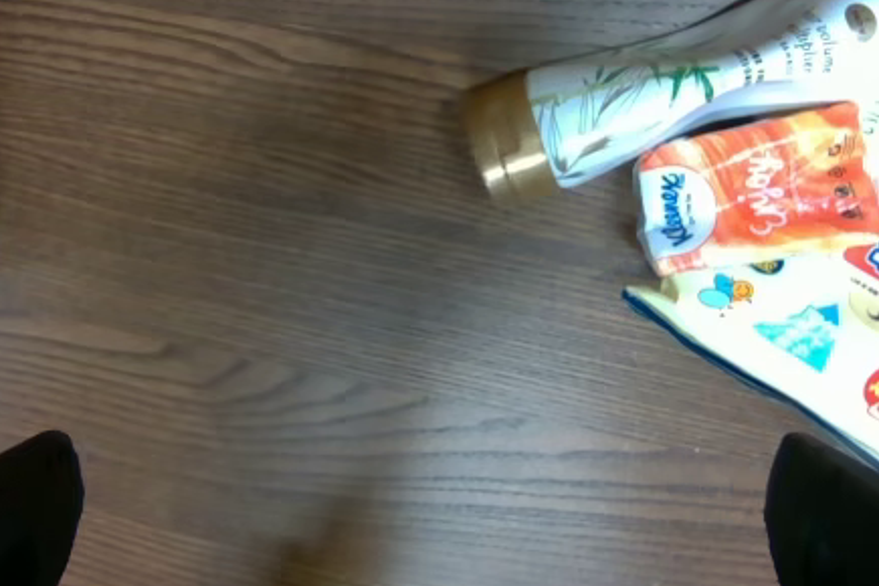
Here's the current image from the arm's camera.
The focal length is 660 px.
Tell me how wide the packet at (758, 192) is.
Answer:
4.8 cm.
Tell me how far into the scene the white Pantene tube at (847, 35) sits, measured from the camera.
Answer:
20.2 cm.
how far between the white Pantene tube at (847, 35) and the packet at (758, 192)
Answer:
5.8 cm.
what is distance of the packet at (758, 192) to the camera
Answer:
23.3 cm.
